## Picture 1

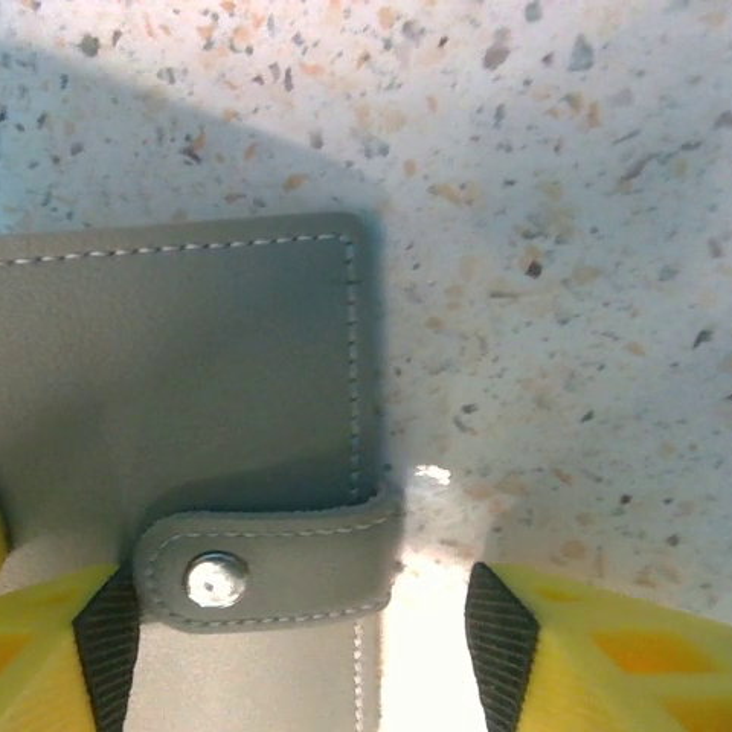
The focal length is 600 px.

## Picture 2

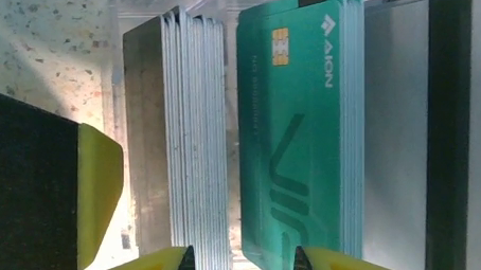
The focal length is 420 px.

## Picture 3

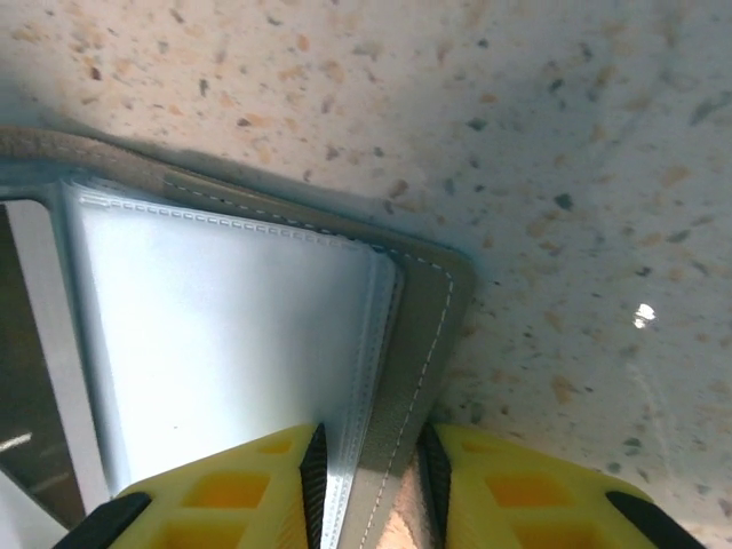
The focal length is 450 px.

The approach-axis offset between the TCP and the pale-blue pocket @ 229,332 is 7 mm.
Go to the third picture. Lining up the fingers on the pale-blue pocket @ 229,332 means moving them 29 mm left and 23 mm up.
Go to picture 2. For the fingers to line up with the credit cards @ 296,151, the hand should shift 15 mm right.
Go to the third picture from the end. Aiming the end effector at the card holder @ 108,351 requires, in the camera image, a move up.
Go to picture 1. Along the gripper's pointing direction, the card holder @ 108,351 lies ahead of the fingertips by 10 mm.
